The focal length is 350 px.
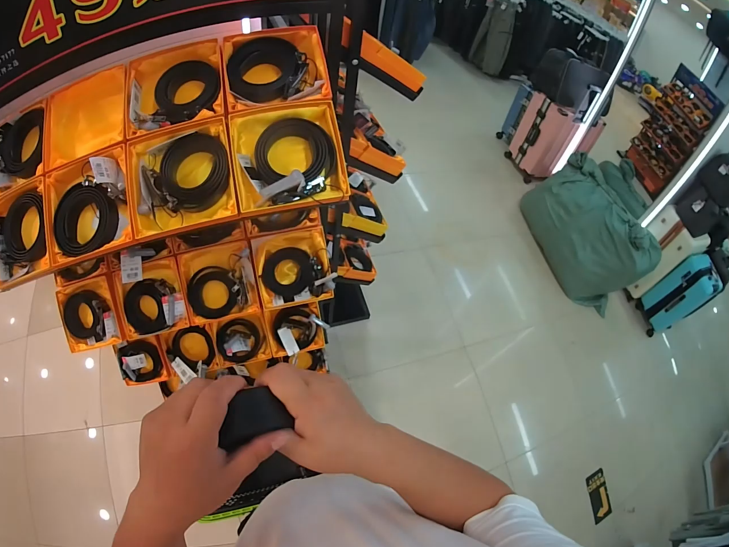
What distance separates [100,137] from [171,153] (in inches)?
6.24

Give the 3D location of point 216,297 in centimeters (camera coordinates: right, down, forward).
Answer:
(-32.2, 4.7, 71.6)

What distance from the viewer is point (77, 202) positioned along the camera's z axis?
37.4 centimetres

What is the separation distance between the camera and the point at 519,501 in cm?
28.6

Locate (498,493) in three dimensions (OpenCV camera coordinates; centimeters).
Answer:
(15.1, 23.1, 30.3)

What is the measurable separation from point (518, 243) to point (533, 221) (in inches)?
8.27

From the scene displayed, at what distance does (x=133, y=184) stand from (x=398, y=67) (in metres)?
0.585

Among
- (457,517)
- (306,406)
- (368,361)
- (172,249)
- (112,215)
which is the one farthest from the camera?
(368,361)

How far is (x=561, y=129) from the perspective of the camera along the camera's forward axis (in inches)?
77.50

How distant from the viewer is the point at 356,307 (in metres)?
1.637

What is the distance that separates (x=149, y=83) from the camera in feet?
1.366

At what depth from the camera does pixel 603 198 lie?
1778 mm

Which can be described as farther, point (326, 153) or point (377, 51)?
point (377, 51)

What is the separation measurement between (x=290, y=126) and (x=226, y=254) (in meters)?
0.322

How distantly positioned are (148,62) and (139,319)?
0.508 meters

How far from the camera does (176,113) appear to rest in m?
0.404

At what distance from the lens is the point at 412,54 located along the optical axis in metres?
3.075

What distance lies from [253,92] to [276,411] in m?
0.444

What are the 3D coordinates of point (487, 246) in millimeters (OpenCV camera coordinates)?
(697, -163, 1889)

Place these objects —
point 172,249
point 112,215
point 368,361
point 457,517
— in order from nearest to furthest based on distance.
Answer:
point 457,517, point 112,215, point 172,249, point 368,361

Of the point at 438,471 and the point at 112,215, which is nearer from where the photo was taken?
the point at 438,471

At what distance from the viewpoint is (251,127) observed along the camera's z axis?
455 millimetres

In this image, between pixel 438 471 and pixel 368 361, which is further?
pixel 368 361
